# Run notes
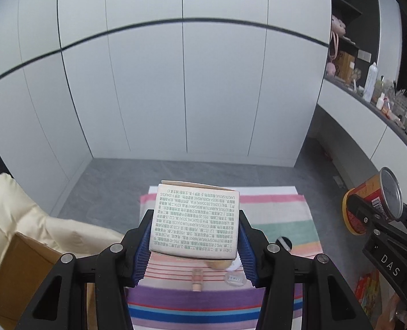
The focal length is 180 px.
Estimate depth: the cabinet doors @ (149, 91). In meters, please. Relative to the camera, the cabinet doors @ (149, 91) sit at a depth of 1.020 meters.
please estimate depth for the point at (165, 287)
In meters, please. Looking through the camera, the point at (165, 287) is about 0.347 meters away.
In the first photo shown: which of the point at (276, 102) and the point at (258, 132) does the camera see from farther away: Of the point at (276, 102) and the point at (258, 132), the more distant from the viewpoint is the point at (258, 132).
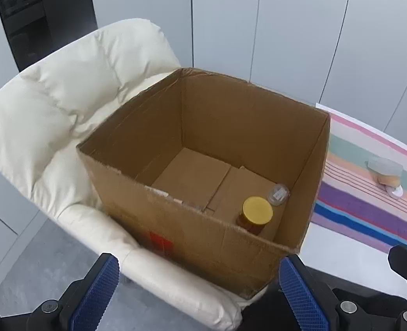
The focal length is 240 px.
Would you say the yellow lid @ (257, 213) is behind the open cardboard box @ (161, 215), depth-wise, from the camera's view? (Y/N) Y
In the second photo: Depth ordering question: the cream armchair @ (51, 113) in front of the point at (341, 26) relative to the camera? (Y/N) Y
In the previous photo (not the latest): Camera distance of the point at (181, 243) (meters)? From the lens, the point at (181, 243) is about 0.090 meters away.
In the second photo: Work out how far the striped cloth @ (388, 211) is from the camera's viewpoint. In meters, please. Measured from the camera, the striped cloth @ (388, 211) is 0.432 meters away.
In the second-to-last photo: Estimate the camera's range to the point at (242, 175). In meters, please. The distance from the camera to the point at (242, 175) comes out to 1.298 meters.
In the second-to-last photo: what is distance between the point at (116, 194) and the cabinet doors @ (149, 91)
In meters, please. The distance from the point at (116, 194) to the cabinet doors @ (149, 91) is 0.739 meters.
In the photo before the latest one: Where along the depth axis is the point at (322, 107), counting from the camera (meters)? The depth of the point at (322, 107) is 0.931 meters.
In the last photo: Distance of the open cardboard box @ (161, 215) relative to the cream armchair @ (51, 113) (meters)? Taking depth into account, the cream armchair @ (51, 113) and the open cardboard box @ (161, 215) are 0.299 meters apart.
